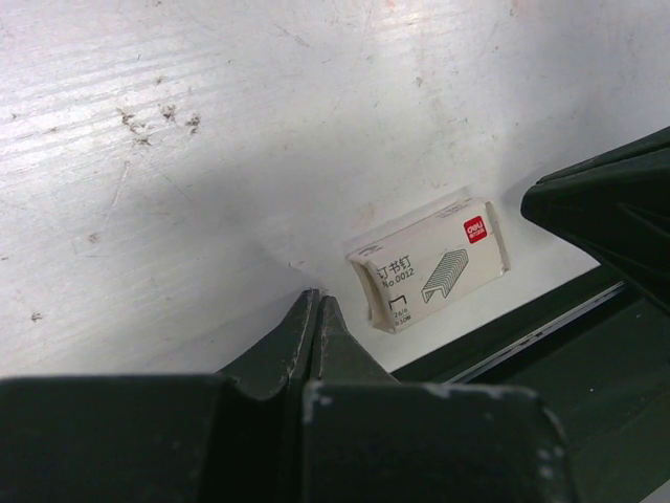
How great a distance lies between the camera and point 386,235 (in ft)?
0.518

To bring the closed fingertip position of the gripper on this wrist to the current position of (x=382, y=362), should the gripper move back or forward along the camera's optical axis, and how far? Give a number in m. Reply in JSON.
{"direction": "forward", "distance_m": 0.019}

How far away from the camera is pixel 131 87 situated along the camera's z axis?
4.70 inches

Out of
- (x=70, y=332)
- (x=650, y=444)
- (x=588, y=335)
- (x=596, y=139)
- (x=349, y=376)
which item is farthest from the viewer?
(x=650, y=444)

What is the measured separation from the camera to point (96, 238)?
12.4 centimetres

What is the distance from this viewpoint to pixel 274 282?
0.479 ft

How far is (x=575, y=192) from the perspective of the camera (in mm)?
136

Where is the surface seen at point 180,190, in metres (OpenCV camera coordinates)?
(-0.048, -0.021, 0.130)

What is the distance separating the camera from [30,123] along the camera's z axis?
113mm

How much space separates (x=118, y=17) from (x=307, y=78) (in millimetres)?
57

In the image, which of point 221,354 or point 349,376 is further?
point 221,354

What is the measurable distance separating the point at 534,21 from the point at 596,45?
0.035 m

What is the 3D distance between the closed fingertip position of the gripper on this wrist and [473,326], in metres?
0.076

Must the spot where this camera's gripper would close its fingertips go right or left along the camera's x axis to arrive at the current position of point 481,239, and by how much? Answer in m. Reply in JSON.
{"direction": "right", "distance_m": 0.060}

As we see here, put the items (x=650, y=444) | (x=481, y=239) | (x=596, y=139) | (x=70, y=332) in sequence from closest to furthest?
(x=70, y=332) < (x=481, y=239) < (x=596, y=139) < (x=650, y=444)

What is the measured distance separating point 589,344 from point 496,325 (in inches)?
2.57

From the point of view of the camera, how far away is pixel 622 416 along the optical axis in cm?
23.0

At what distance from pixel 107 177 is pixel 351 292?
90 millimetres

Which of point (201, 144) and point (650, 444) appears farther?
point (650, 444)

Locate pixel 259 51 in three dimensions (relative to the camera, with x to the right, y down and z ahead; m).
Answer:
(-0.023, -0.065, 0.130)

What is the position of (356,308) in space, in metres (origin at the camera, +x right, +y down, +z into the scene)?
(0.009, 0.020, 0.159)

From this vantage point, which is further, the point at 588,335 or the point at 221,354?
the point at 588,335

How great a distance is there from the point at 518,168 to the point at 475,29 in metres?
0.057

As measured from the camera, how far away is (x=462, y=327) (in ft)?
0.590

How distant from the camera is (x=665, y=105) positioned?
0.642 ft

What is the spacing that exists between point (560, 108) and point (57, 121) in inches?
7.37

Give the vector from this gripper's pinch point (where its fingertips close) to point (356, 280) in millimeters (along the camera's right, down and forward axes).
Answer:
(14, -8, 7)
